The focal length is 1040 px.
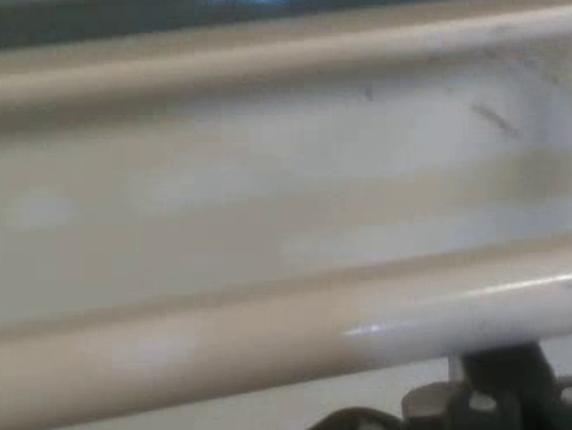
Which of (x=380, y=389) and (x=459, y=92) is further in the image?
(x=459, y=92)

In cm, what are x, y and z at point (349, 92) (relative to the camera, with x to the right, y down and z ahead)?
(2.5, -4.9, 41.3)

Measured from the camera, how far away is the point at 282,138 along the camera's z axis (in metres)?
0.401

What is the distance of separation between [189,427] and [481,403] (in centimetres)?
21.6

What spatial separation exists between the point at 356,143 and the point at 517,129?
64mm

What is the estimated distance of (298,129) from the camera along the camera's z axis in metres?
0.404

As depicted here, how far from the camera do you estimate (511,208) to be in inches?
15.26

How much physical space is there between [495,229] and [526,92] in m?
0.067

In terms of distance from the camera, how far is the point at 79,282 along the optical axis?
36.7cm

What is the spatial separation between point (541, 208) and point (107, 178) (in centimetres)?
16.3

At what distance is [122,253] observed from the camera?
1.227 ft

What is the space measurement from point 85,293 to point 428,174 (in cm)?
13.5

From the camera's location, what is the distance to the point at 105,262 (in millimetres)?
372

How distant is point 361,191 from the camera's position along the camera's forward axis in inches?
15.37

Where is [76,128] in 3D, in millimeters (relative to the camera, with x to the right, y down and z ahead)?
(-80, -33, 401)

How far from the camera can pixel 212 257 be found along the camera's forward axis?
0.374 m

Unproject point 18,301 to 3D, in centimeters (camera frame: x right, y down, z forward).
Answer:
(-9.2, 3.0, 36.3)

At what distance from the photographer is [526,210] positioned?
1.270 ft

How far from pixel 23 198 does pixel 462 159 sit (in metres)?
0.166
